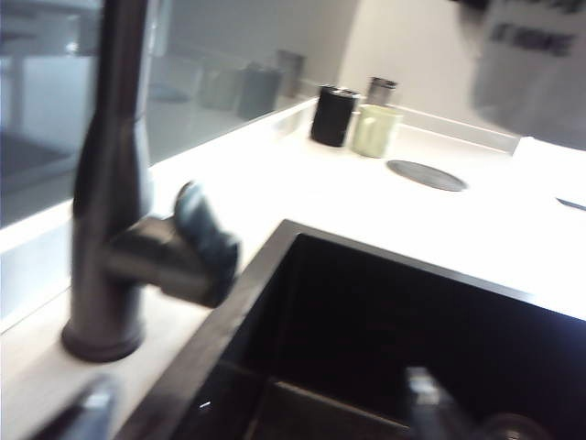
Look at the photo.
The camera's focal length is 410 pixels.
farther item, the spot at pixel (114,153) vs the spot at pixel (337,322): The spot at pixel (337,322).
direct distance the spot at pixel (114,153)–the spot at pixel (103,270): 65 mm.
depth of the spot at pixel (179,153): 455 mm.
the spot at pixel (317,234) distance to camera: 461 mm.
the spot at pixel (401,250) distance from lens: 499 mm.
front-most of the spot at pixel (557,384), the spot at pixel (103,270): The spot at pixel (103,270).
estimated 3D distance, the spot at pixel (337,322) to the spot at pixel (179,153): 260 mm.
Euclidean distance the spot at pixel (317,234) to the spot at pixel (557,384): 298 mm.
